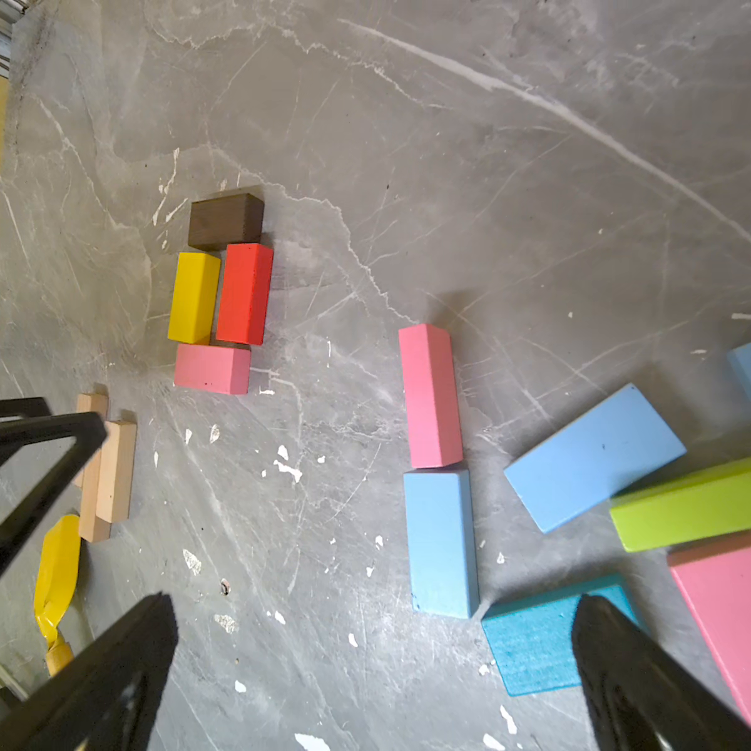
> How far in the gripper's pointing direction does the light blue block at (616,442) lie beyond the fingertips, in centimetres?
Around 7.2 centimetres
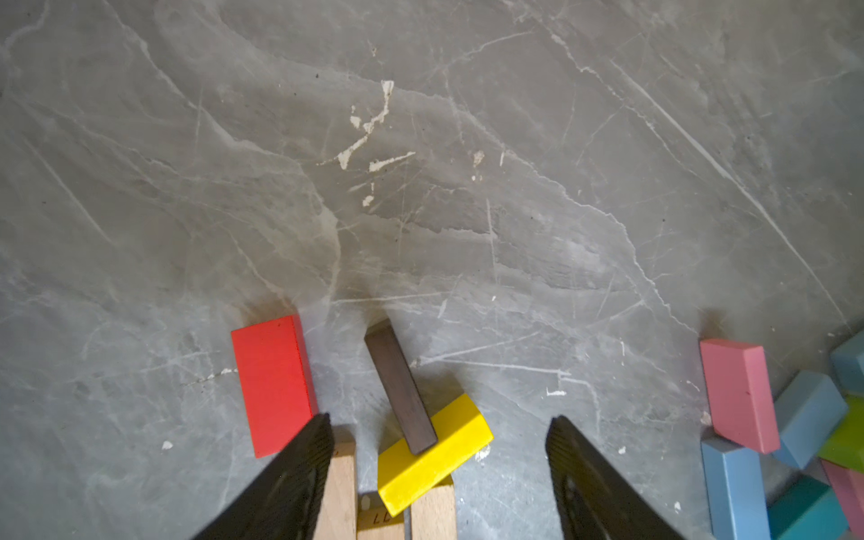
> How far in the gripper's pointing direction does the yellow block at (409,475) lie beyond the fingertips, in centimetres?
Around 2.6 centimetres
